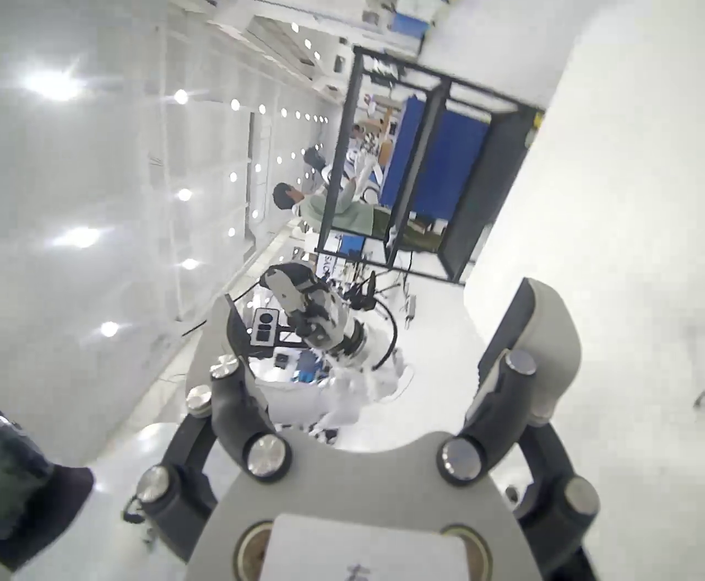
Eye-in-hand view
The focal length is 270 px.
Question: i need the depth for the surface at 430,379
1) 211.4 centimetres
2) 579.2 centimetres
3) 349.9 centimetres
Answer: 1

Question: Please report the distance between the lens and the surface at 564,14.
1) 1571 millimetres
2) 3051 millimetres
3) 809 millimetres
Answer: 1

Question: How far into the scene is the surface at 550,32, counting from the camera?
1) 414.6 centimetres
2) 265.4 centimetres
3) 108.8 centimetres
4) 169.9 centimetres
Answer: 4

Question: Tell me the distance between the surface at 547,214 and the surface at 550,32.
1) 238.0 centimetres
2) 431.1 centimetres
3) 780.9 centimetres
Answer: 1

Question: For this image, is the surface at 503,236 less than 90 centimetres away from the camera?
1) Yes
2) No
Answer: 1

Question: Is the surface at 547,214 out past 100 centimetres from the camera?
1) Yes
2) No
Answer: 2

